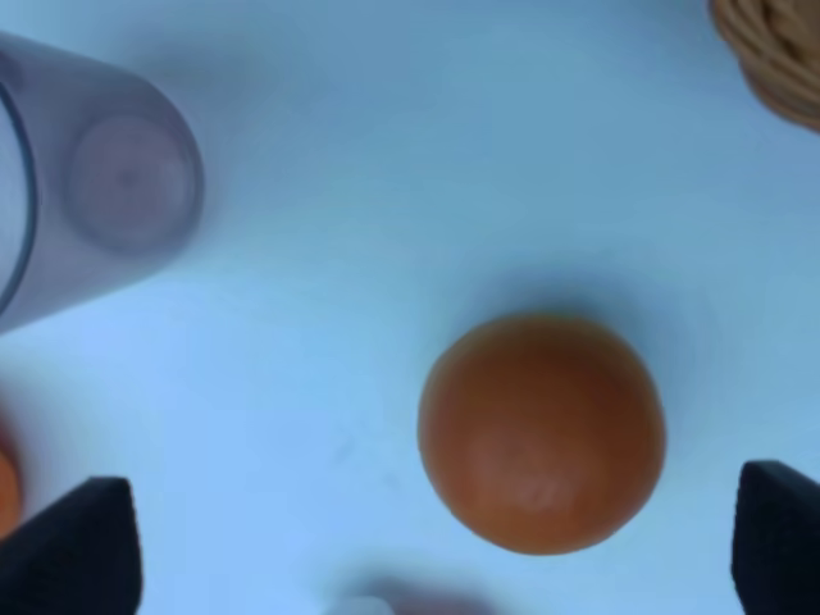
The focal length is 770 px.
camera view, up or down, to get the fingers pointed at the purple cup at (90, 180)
Head up to aim at the purple cup at (90, 180).
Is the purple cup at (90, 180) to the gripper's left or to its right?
For the purple cup at (90, 180), it's left.
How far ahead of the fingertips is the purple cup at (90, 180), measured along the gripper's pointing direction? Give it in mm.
57 millimetres along the approach axis.
